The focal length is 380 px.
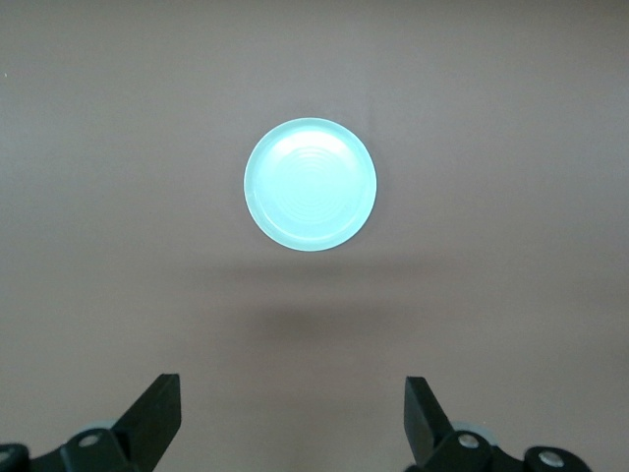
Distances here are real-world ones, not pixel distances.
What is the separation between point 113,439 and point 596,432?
0.730m

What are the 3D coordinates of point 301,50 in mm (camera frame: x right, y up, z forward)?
(-22, 260, 520)

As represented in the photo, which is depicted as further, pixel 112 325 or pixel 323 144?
pixel 112 325

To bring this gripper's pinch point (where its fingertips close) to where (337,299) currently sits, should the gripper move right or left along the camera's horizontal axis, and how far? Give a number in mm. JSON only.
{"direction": "right", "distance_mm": 40}

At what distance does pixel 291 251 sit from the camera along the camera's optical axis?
560 mm

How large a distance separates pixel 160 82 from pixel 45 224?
27.2cm

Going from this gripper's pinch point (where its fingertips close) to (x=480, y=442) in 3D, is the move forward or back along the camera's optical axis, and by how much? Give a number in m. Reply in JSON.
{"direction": "back", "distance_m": 0.063}

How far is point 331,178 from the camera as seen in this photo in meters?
0.540

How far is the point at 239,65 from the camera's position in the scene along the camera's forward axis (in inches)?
20.64

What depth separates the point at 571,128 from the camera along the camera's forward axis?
1.730 ft

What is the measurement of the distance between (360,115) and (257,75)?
0.152 m

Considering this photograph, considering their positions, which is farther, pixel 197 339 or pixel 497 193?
pixel 197 339

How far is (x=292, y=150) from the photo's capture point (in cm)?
53.5

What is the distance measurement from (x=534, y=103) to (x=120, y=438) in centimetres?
60.0

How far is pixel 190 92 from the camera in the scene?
530 millimetres

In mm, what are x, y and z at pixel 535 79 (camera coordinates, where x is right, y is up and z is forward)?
(299, 222, 519)

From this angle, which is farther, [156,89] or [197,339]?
[197,339]

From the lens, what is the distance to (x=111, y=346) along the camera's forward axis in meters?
0.584

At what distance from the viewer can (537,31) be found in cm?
51.1

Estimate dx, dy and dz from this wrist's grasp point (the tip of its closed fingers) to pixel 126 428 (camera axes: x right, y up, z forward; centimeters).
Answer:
(-4.8, 0.5, -5.0)

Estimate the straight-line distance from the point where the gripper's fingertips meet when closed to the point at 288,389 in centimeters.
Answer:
45.8

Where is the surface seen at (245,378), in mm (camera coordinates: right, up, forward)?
(-112, -213, 587)

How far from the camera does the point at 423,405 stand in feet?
0.409

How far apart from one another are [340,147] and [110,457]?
1.574 ft

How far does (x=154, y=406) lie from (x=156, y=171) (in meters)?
0.481
